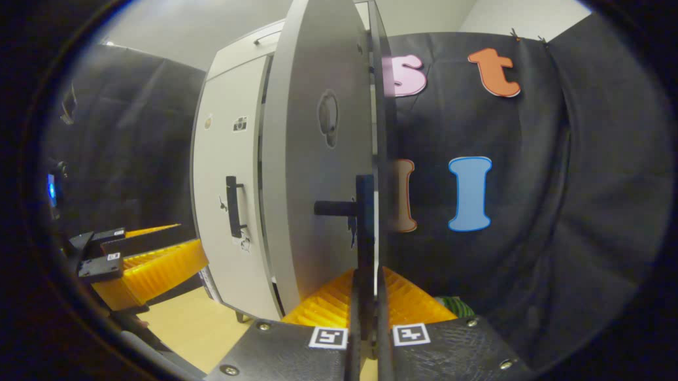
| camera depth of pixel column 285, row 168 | 3.4 in |
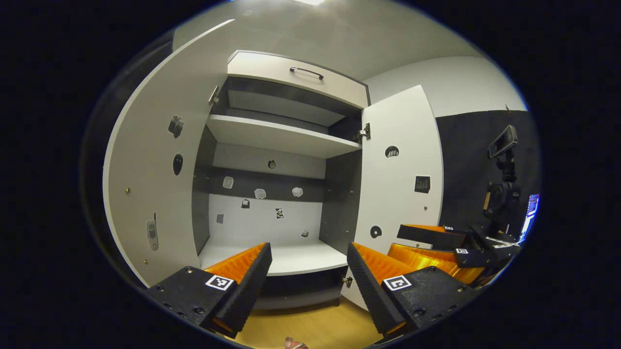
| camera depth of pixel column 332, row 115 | 23.1 in |
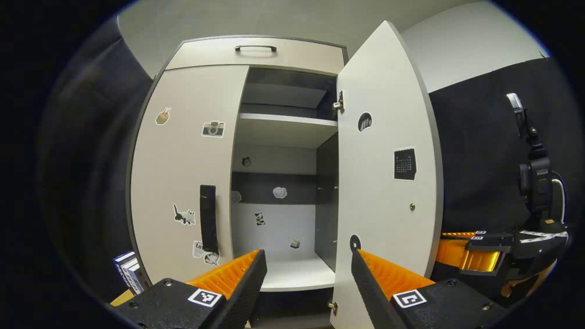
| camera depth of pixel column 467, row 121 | 26.2 in |
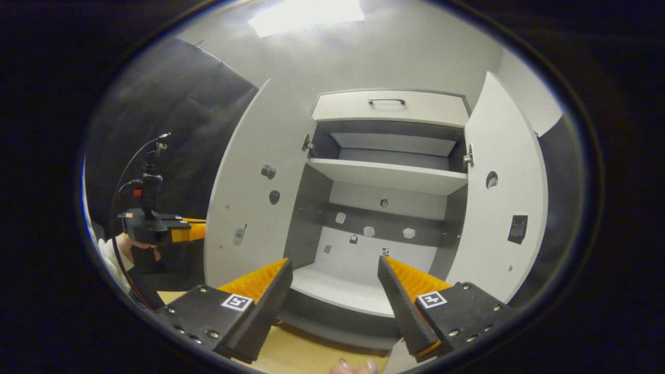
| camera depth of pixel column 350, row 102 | 18.5 in |
